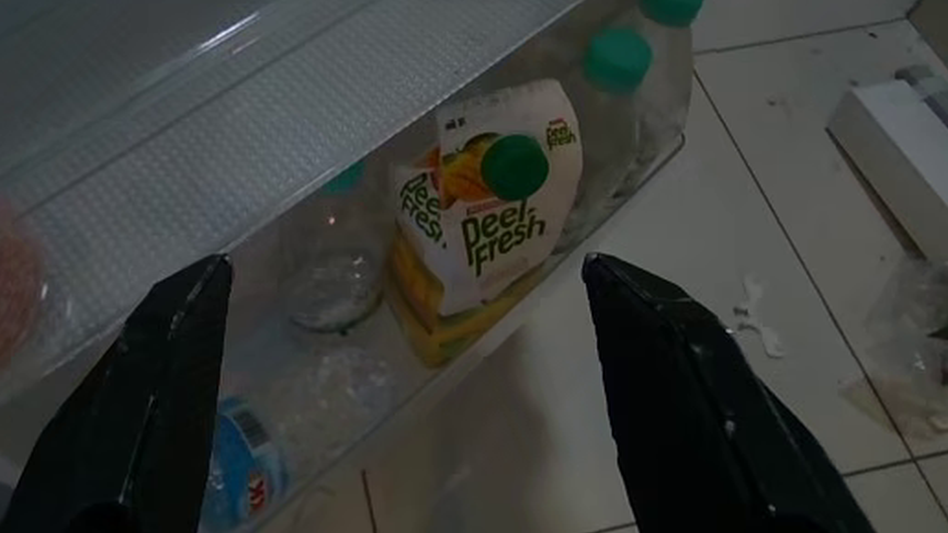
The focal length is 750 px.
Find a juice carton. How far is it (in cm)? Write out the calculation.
Pixel: (482, 228)
Edge pixels: (398, 217), (562, 226)
Span in the image = sqrt((562 - 398)**2 + (226 - 217)**2) = 164 px
Real span ~ 7.4 cm
Depth = focal length * real span / span in the image = 750 * 7.4 / 164 = 33.8 cm
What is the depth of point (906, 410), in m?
0.789
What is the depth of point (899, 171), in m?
0.849
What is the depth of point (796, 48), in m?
0.985
